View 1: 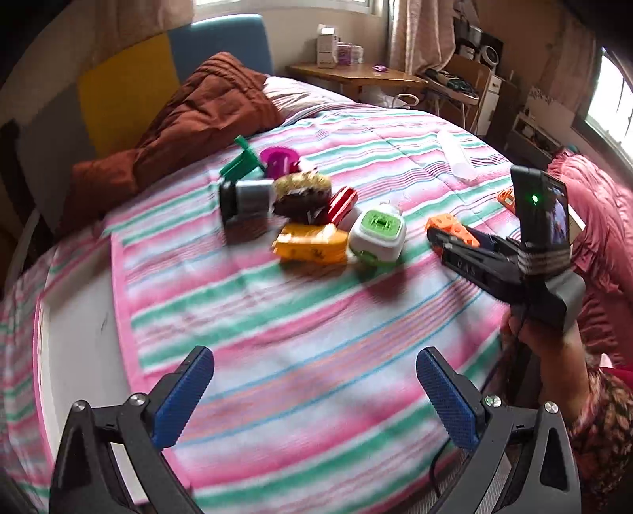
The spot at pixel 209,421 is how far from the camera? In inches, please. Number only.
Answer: 6.1
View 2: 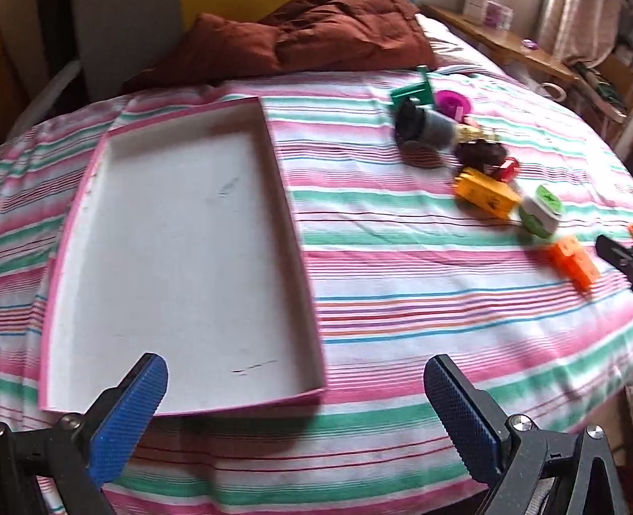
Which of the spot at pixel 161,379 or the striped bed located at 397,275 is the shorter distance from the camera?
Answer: spot at pixel 161,379
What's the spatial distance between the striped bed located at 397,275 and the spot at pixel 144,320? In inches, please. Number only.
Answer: 7.4
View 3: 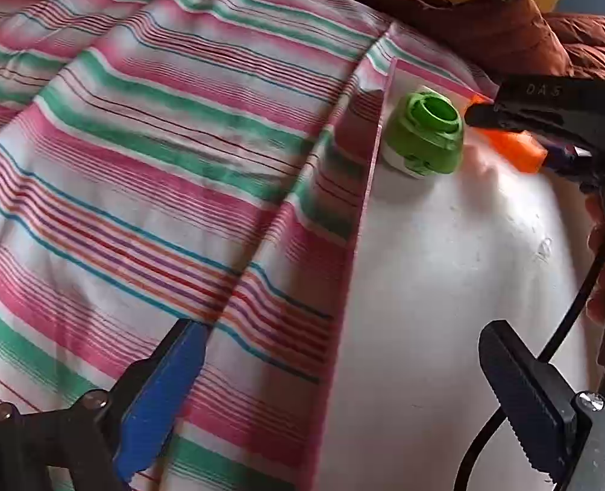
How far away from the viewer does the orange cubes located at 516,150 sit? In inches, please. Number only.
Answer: 9.0
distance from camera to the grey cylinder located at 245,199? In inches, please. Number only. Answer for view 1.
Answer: 9.9
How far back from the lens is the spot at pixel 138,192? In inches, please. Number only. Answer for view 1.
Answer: 12.4
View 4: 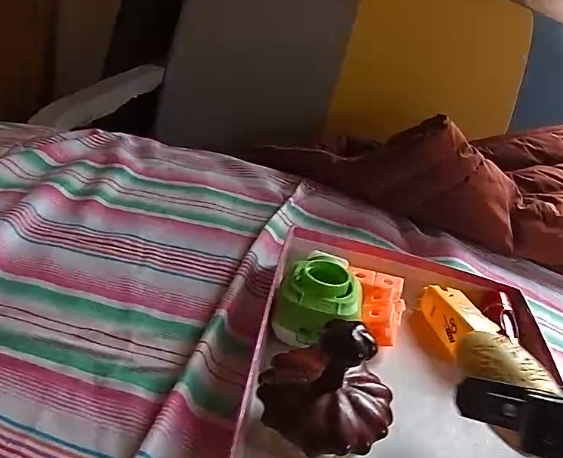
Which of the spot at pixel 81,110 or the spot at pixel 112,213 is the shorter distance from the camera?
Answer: spot at pixel 112,213
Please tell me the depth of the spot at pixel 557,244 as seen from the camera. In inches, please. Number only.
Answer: 17.5
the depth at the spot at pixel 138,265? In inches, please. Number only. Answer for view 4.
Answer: 12.5
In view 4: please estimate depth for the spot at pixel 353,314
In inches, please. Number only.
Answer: 10.0
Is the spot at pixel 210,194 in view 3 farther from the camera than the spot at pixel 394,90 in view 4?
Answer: no
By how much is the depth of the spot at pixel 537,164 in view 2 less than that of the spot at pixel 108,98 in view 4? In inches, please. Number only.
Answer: 17.5
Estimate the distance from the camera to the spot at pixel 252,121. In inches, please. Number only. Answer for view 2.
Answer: 12.2
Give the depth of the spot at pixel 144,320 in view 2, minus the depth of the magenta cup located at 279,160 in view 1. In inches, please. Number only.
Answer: -4.6
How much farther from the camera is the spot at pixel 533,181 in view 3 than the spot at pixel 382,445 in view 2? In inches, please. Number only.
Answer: 4.0
